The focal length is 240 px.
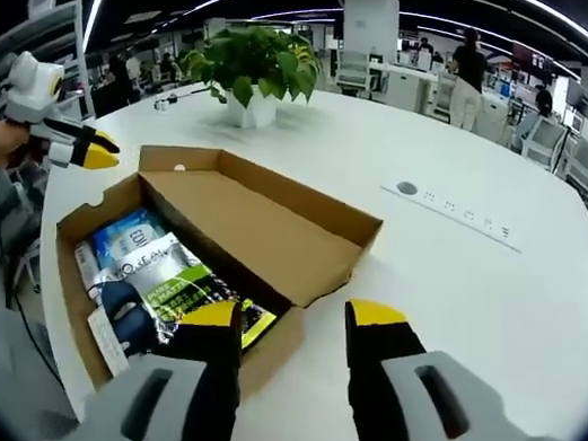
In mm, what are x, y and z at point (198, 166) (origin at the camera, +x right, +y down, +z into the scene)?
(-162, -89, 370)

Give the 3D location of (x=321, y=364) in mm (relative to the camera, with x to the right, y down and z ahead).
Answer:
(25, 136, 192)

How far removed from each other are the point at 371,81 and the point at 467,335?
11.078ft

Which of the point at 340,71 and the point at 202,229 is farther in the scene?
the point at 340,71

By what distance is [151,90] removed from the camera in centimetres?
398.4

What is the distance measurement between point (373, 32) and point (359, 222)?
5.701 m

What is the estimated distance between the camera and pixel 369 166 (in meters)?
0.456

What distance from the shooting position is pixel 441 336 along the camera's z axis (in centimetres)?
19.7

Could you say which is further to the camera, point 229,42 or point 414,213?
point 229,42

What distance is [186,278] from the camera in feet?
0.642

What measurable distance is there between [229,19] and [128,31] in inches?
110.05

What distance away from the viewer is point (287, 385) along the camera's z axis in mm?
177

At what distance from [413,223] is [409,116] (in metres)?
0.602

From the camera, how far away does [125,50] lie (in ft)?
11.832

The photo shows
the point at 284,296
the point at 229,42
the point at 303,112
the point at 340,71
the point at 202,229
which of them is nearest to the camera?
the point at 284,296

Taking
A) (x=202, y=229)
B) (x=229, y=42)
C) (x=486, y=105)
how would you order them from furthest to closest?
(x=486, y=105) > (x=229, y=42) > (x=202, y=229)

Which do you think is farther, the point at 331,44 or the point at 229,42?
the point at 331,44

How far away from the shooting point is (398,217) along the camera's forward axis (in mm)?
341

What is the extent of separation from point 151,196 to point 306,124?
488 mm

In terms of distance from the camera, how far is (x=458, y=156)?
1.662 feet

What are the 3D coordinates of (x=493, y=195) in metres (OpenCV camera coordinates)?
(0.430, -0.041, 0.377)

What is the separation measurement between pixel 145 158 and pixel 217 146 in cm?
27.2

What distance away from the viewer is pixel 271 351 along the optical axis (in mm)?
143
